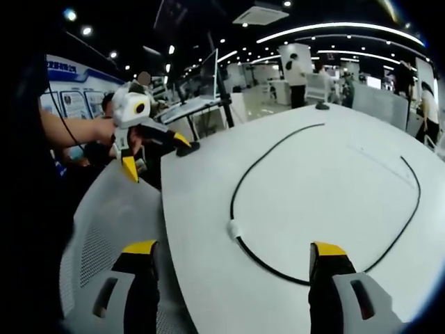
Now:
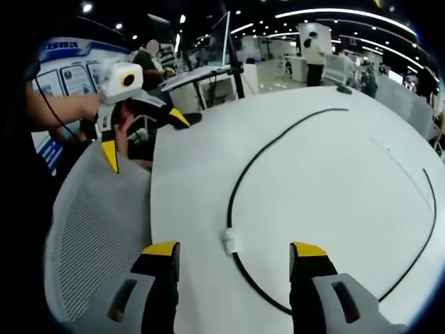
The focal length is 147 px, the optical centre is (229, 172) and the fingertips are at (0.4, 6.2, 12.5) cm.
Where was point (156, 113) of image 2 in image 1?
[162, 137]
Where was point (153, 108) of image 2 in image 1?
[159, 133]
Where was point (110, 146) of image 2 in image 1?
[130, 161]
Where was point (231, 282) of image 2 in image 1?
[237, 260]
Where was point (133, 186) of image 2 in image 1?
[146, 201]
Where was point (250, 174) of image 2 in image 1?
[246, 183]
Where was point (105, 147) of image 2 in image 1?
[126, 161]
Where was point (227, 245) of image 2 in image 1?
[232, 232]
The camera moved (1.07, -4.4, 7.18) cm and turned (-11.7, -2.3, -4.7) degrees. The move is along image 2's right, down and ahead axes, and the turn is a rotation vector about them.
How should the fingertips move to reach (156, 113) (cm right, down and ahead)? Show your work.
In image 1: (162, 137)
Lens distortion: too large to triangulate
Estimated depth ≈ 23.6 cm
Right of the camera ≈ -13.5 cm
Down from the camera ≈ -11.0 cm
From the fingertips = (right, down, depth) - fingertips = (-13.5, -11.0, 23.6) - (0.4, 6.2, 12.5) = (-13.9, -17.2, 11.1) cm
Is that point where the fingertips would close? no
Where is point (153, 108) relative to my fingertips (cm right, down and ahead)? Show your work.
In image 1: (159, 133)
Lens distortion: too large to triangulate
Estimated depth ≈ 22.9 cm
Right of the camera ≈ -14.1 cm
Down from the camera ≈ -12.0 cm
From the fingertips = (right, down, depth) - fingertips = (-14.1, -12.0, 22.9) - (0.4, 6.2, 12.5) = (-14.5, -18.2, 10.4) cm
Is that point where the fingertips would close? no
